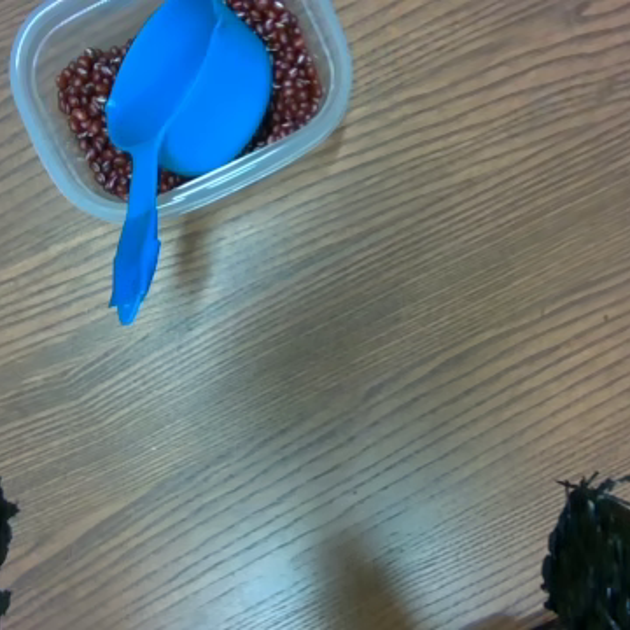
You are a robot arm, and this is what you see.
State the distance between the gripper fingertips and the blue scoop. Use centimetres. No need to be exact. Around 21 cm to the blue scoop.
How far are the pincers' tips from the bowl at pixel x=55, y=46? Use centimetres. No need to be exact. 28 cm away.
